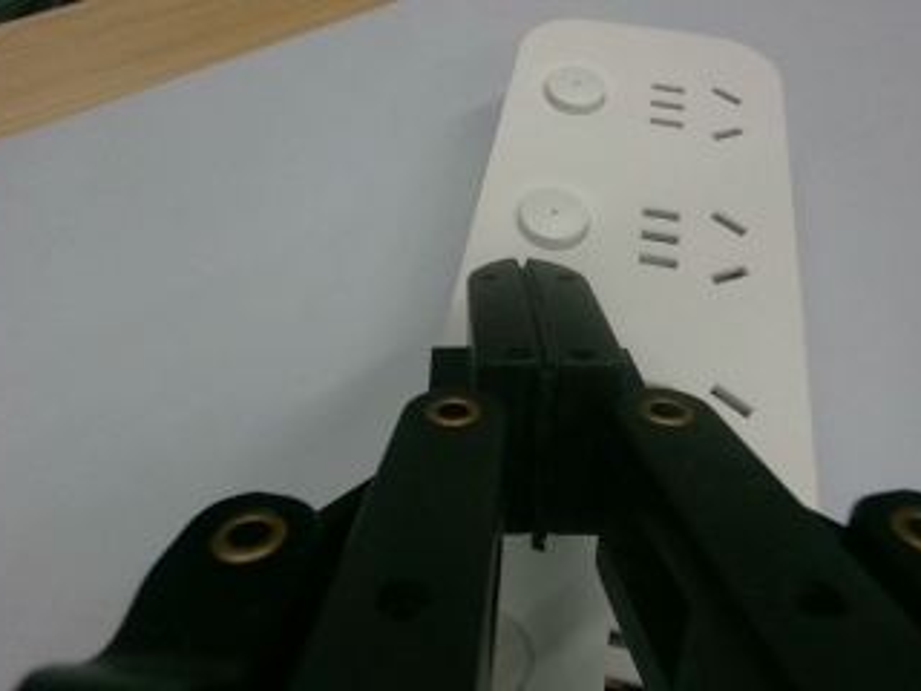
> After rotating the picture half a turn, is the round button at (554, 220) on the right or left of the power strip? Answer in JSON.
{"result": "right"}
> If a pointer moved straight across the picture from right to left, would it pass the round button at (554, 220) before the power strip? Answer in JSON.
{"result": "no"}
